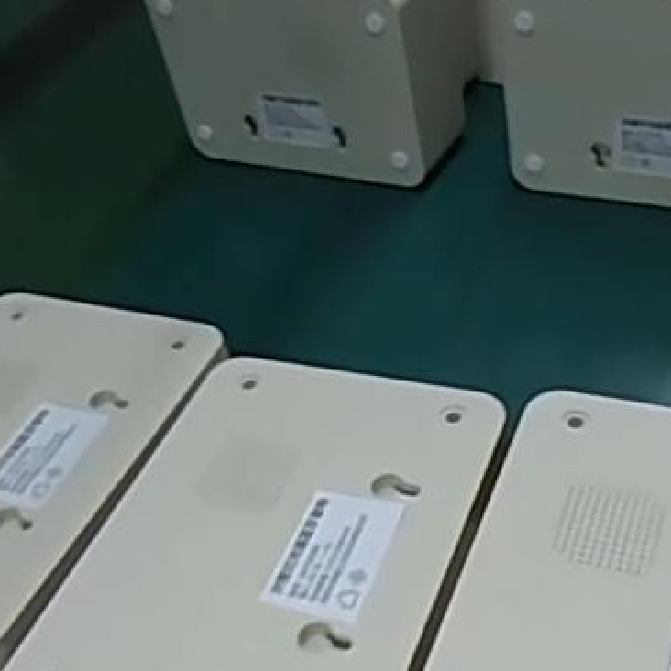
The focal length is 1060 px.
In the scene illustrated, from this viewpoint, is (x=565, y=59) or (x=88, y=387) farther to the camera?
(x=565, y=59)

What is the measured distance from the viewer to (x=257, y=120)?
1.753 feet

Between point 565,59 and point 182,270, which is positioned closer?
point 565,59

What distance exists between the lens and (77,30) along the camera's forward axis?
3.661 feet

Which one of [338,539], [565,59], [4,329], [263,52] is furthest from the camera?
[263,52]

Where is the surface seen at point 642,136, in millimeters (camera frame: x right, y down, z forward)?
(133, -86, 452)

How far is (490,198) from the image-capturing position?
1.622 ft

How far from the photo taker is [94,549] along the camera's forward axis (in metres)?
0.31

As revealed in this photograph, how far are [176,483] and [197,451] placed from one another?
0.01 meters

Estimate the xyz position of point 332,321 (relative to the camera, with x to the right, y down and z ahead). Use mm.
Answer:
(-1, -6, 486)

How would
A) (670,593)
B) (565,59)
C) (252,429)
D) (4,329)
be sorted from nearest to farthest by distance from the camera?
(670,593) < (252,429) < (4,329) < (565,59)

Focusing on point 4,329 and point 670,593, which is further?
point 4,329

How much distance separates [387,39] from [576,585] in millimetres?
278

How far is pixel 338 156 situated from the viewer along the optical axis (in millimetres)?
524

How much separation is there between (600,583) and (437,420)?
0.08 m

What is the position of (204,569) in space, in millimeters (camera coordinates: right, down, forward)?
(-36, 65, 295)

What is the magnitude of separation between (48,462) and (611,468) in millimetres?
173

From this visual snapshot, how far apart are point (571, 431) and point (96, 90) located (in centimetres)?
97.4

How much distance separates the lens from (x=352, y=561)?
0.945 feet

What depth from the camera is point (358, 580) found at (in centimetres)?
28.3

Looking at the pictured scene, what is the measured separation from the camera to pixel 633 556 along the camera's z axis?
0.896 ft

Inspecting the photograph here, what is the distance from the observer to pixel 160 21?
0.52 m

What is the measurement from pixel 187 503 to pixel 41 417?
70 millimetres
